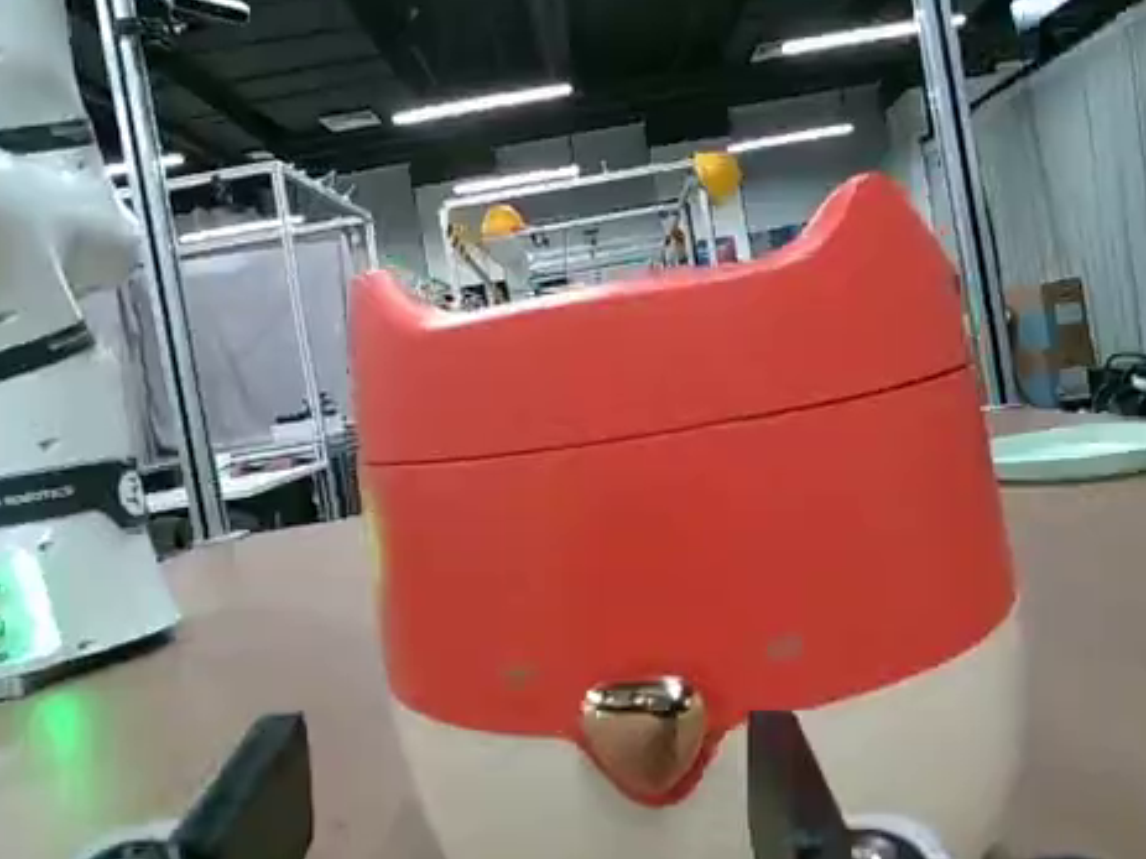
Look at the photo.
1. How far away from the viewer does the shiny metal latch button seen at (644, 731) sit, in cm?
19.1
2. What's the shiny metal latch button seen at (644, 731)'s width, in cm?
2.7
